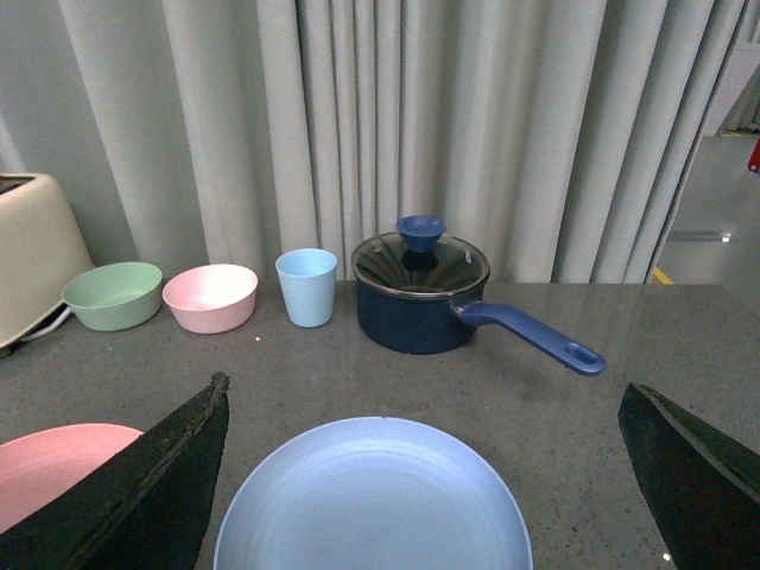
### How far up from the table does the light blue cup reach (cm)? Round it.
8

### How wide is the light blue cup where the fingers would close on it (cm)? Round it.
7

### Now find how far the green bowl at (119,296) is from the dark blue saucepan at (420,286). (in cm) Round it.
44

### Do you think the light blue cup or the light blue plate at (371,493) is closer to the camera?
light blue plate

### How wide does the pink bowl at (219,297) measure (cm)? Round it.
11

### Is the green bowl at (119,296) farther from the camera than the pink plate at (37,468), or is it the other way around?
green bowl

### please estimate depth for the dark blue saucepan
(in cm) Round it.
54

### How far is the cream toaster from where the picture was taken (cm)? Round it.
60

